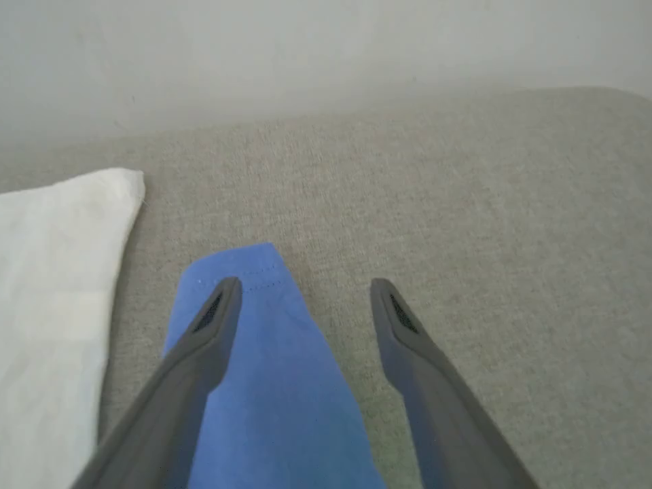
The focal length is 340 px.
In camera coordinates, the spot at pixel (565, 132) has a depth of 23.8 cm.
Measured from the camera, the spot at pixel (492, 227) is 18.7 cm away.
For the spot at pixel (369, 78) versus the spot at pixel (135, 240), closer to the camera is the spot at pixel (135, 240).
A string stretched from the spot at pixel (565, 132) to the spot at pixel (135, 240) would measure 28.5 cm.
Comparing how far the spot at pixel (354, 48) and the spot at pixel (27, 195) are from the camera, the nearer is the spot at pixel (27, 195).
The straight-line distance between the spot at pixel (369, 78) and the spot at pixel (354, 48) is 3.7 cm.
Measured from the camera, the spot at pixel (295, 92) is 31.4 cm away.
